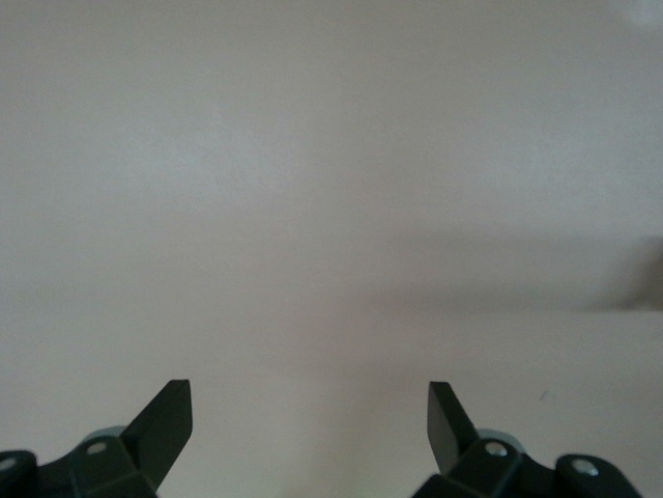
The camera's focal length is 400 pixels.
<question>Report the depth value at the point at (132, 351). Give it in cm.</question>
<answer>The camera is 64.0 cm from the point at (132, 351).</answer>
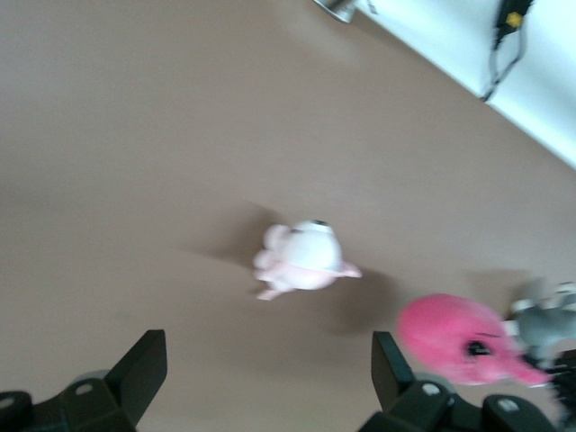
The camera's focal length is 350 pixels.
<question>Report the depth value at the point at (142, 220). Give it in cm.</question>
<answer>The camera is 58.5 cm from the point at (142, 220).</answer>
